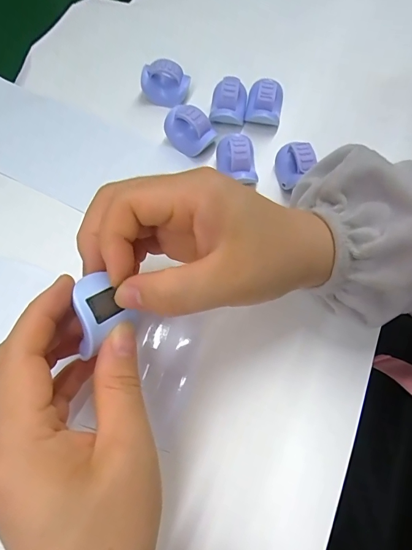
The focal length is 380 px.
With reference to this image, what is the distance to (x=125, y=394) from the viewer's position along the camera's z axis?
164 mm

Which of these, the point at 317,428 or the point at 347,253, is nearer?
the point at 347,253

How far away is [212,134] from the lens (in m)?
0.31

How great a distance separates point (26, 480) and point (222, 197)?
133 millimetres

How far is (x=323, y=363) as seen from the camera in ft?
0.79

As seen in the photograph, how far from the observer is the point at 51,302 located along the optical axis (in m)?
0.16

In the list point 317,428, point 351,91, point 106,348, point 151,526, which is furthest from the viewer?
point 351,91

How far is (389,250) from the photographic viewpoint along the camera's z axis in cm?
18.7

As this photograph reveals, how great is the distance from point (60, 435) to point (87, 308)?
0.05m

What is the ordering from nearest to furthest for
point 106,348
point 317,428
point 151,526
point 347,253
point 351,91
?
point 151,526 < point 106,348 < point 347,253 < point 317,428 < point 351,91

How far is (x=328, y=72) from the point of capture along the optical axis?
1193 mm

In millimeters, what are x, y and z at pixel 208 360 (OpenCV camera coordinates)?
(1, 54, 240)

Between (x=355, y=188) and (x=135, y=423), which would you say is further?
(x=355, y=188)

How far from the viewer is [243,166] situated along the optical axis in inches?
11.08

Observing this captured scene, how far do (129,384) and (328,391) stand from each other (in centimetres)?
13.1

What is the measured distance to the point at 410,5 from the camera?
83.2cm

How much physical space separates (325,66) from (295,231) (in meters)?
1.21

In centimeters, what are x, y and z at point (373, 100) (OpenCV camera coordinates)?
(57.6, -59.9, 129.7)

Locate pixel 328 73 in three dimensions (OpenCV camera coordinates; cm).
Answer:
(39.1, -64.0, 120.1)

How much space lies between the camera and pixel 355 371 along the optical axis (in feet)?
0.78

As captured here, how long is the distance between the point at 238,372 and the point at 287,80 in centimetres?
130.8

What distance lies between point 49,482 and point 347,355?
0.18 m

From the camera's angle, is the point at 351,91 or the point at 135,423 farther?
the point at 351,91
